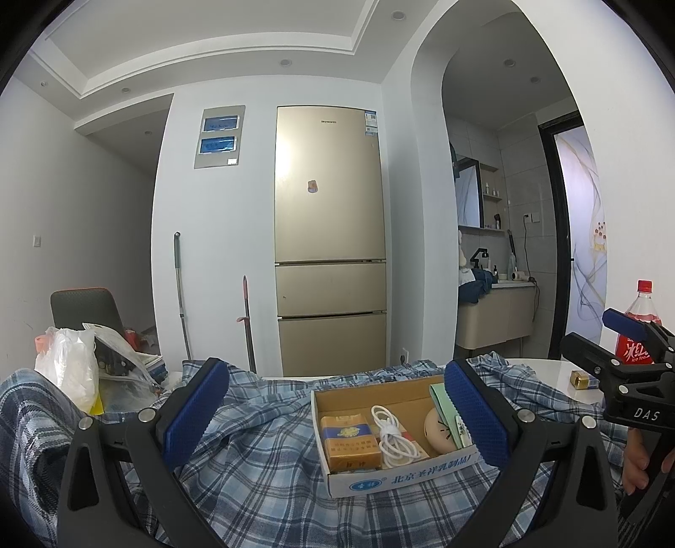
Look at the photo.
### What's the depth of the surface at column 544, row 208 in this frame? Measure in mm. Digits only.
1537

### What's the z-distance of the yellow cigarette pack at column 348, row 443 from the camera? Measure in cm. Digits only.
22.8

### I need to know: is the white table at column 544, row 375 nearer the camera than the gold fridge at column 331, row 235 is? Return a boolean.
true

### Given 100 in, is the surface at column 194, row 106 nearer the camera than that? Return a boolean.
true

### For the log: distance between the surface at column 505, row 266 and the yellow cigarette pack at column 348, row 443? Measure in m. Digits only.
2.291

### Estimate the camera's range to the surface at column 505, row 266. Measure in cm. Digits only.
194.9

